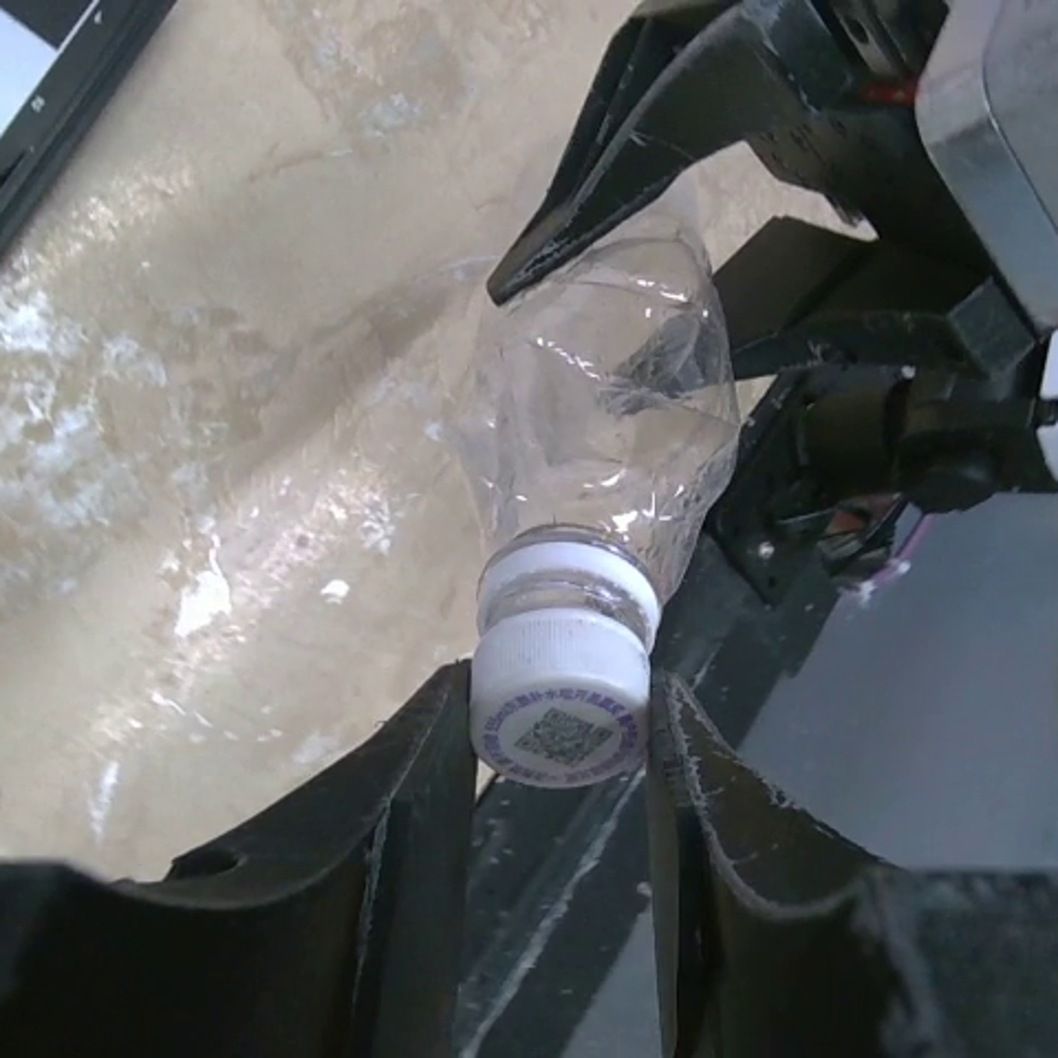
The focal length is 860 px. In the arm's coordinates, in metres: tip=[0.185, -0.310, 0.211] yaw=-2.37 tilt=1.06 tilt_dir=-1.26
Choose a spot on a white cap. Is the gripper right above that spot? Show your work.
White cap: at (560, 677)
Spot straight below the gripper: (225, 625)
Offset right in the image ≈ -0.016 m (measured parallel to the ground, though from here the point appears right of the landing spot)
Offset up in the image ≈ 0.003 m
Image right, in the arm's axes = (cos(yaw), sin(yaw)) = (cos(-2.37), sin(-2.37)) = (-0.717, -0.697)
Image up, in the arm's axes = (-sin(yaw), cos(yaw)) = (0.697, -0.717)
Move = offset right * image right + offset up * image up = -0.016 * (-0.717, -0.697) + 0.003 * (0.697, -0.717) = (0.014, 0.009) m
Target = tip + move = (0.185, -0.310) + (0.014, 0.009) = (0.199, -0.301) m
Length of the move = sqrt(0.014^2 + 0.009^2) = 0.017 m
Lined up (within 0.02 m)? 0.017 < 0.02, so yes
